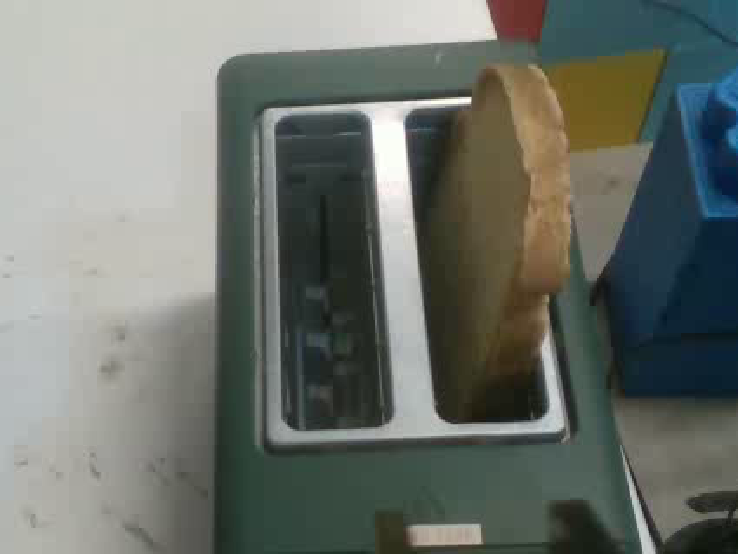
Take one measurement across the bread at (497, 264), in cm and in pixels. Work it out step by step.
Actual size ≈ 10.3 cm
Edge pixels: (492, 385), (506, 62)
Apparent size = √((506 - 492)² + (385 - 62)²) = 323 px
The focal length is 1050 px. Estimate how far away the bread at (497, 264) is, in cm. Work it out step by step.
Depth = focal length · actual size / apparent size = 1050 · 10.3 / 323 = 33.5 cm
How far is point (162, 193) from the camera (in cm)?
57.0
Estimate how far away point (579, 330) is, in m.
0.342
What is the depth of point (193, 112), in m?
0.599
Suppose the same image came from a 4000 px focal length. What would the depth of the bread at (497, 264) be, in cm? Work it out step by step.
Depth = focal length · actual size / apparent size = 4000 · 10.3 / 323 = 127.6 cm
